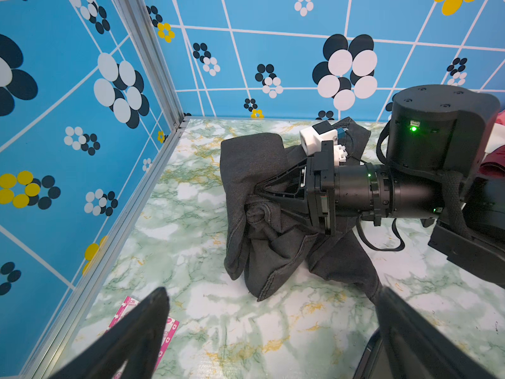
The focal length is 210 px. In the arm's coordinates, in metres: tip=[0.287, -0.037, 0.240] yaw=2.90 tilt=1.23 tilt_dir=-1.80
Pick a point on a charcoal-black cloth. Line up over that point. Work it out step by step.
Charcoal-black cloth: at (271, 242)
Going straight down, the gripper lands at: (269, 359)
Offset right in the image ≈ 0.004 m
Offset up in the image ≈ 0.103 m
Image right, in the arm's axes = (cos(yaw), sin(yaw)) = (cos(2.90), sin(2.90)) = (-0.971, 0.239)
Image up, in the arm's axes = (-sin(yaw), cos(yaw)) = (-0.239, -0.971)
Move = offset right × image right + offset up × image up = 0.004 × (-0.971, 0.239) + 0.103 × (-0.239, -0.971) = (-0.029, -0.099) m
Target = tip + move = (0.287, -0.037) + (-0.029, -0.099) = (0.258, -0.136) m
Distance to move = √((-0.029)² + (-0.099)²) = 0.103 m
Lined up before moving (within 0.02 m)? 0.103 ≥ 0.02, so no
